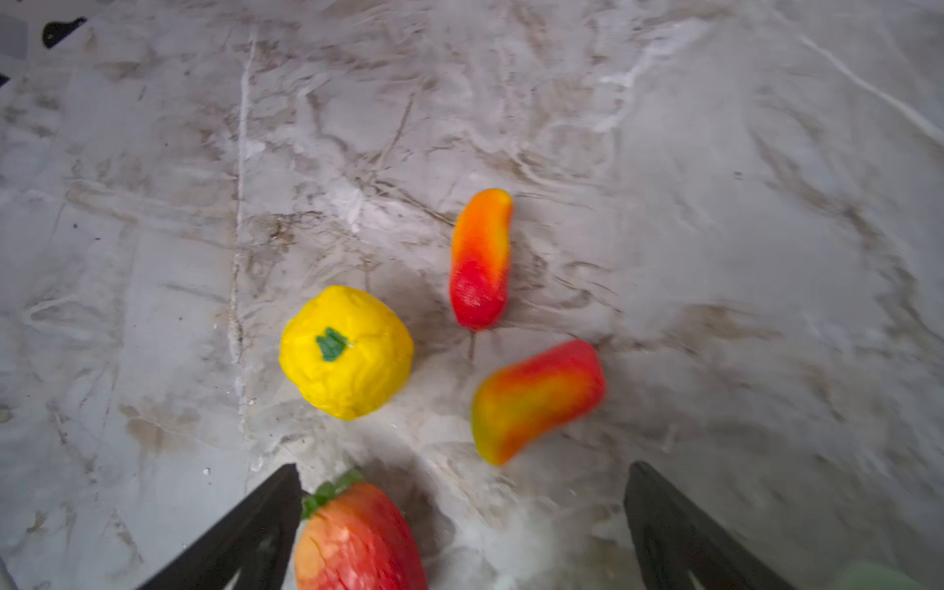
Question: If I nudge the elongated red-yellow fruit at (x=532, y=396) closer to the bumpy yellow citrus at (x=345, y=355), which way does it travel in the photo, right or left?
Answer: Left.

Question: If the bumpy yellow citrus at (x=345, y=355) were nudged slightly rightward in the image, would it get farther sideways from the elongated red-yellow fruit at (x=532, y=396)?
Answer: No.

